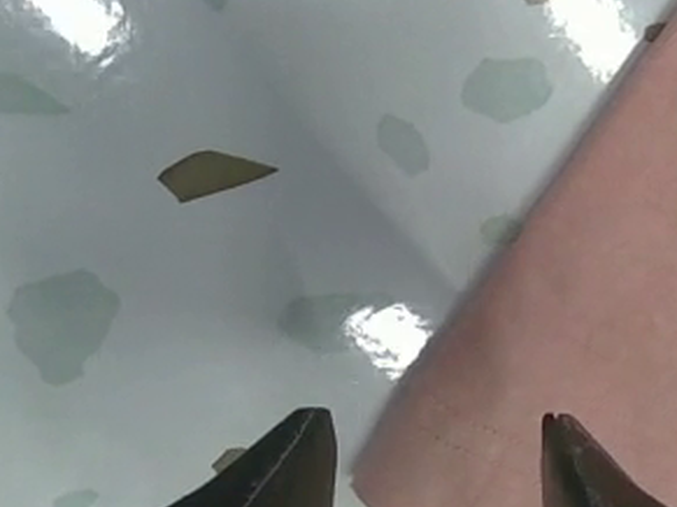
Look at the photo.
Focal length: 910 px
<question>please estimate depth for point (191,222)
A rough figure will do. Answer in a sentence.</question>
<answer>Its depth is about 160 mm.</answer>
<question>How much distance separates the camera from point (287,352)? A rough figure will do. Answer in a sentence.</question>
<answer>The depth is 170 mm.</answer>
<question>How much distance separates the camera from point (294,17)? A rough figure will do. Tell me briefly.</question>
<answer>Looks like 148 mm.</answer>
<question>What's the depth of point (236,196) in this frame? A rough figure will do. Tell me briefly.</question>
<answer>Around 158 mm.</answer>
